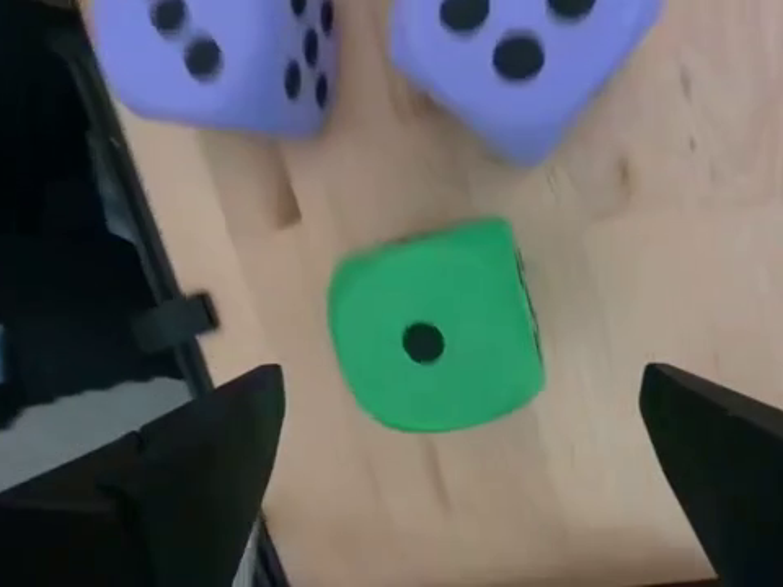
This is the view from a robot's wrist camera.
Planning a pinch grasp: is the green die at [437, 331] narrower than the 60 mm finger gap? no
